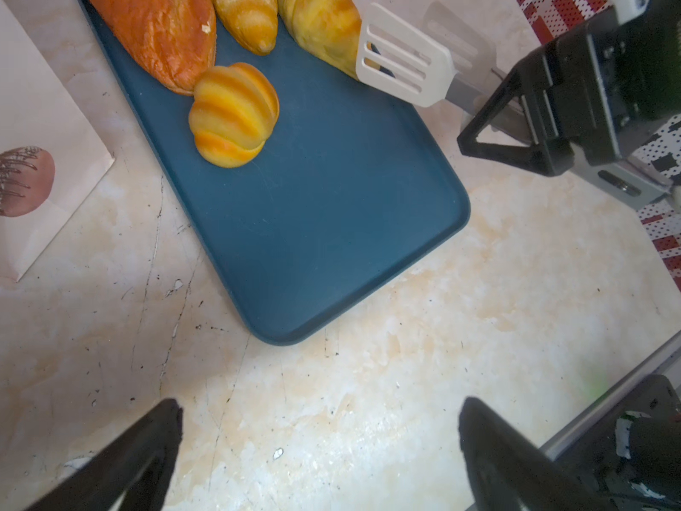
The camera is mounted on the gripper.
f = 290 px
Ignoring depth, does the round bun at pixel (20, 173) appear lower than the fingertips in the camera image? No.
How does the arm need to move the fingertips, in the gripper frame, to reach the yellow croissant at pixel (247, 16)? To get to the yellow croissant at pixel (247, 16): 65 millimetres left, 151 millimetres up and 273 millimetres forward.
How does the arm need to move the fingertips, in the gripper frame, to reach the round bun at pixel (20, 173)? To get to the round bun at pixel (20, 173): 178 millimetres left, 50 millimetres up and 115 millimetres forward.
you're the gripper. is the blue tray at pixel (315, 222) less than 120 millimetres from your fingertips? no
